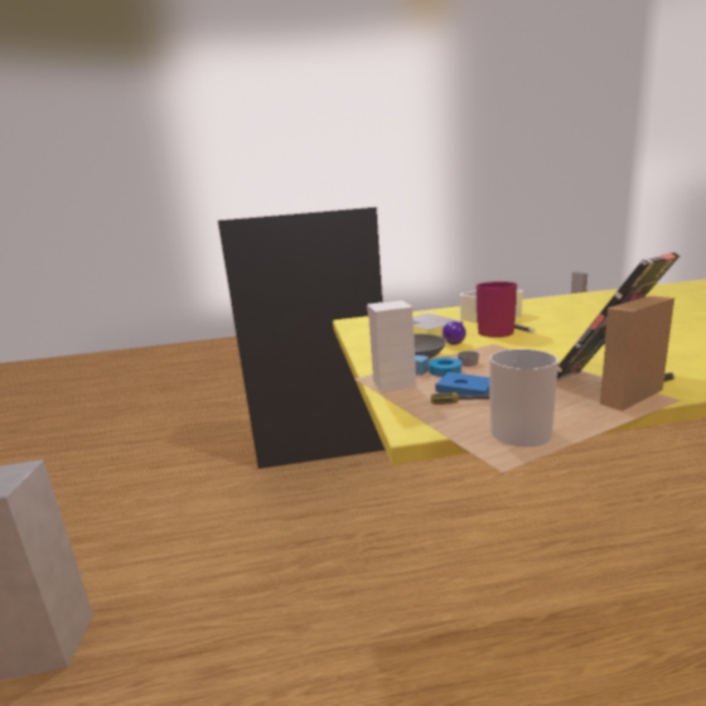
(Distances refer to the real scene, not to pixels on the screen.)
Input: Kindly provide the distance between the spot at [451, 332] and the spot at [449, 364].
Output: 17.1 cm
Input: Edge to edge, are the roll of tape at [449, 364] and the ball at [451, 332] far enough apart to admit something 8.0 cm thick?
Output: yes
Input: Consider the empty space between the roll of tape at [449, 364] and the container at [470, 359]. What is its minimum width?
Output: 1.1 cm
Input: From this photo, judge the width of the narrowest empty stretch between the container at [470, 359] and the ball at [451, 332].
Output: 8.9 cm
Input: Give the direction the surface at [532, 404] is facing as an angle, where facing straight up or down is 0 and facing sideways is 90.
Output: 89°
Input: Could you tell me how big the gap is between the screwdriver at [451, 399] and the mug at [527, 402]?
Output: 3.9 cm
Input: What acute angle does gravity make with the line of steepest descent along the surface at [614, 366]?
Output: 0°
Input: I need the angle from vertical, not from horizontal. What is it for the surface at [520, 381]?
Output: 0°
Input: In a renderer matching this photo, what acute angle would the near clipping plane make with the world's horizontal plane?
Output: 73°
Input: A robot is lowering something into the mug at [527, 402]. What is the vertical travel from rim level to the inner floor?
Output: 10.8 cm
